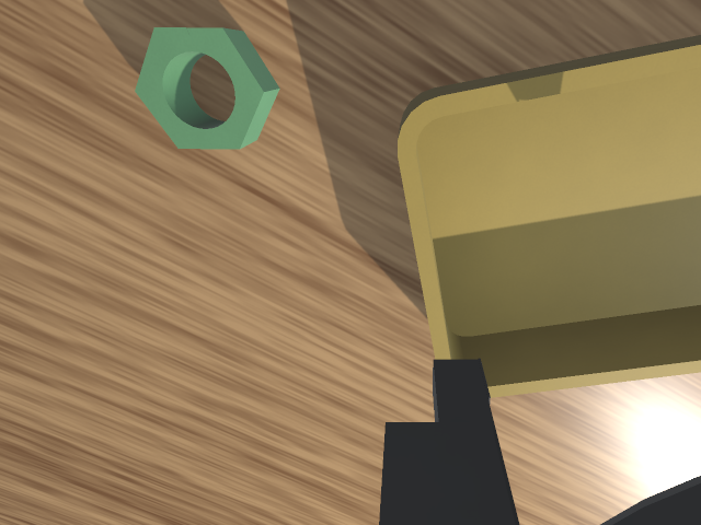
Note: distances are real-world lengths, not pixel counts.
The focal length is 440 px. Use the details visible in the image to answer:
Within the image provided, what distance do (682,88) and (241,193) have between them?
0.174m

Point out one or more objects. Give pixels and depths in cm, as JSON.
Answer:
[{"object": "nut", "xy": [179, 100], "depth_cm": 16.7}, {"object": "tray", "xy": [644, 207], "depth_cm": 16.8}]

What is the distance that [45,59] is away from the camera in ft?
0.587

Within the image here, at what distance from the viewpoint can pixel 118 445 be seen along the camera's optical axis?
26.6 cm

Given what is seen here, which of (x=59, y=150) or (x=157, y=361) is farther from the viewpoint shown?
(x=157, y=361)

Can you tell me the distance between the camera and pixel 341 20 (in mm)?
159

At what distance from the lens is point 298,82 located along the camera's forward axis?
0.170m

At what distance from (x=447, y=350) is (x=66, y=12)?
18.6cm

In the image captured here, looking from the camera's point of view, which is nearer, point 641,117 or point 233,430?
point 641,117

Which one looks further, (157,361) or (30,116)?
(157,361)

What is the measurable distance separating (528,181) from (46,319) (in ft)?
0.772

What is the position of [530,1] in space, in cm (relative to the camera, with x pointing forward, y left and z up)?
(14.8, -6.3, 9.1)

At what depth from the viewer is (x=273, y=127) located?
7.01 inches

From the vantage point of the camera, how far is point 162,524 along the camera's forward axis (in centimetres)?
29.3

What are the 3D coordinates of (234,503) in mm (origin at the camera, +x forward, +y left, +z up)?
(277, 69, -147)

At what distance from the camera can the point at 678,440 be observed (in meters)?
0.219

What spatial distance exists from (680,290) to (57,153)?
0.271 meters

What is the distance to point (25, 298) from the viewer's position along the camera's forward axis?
229mm
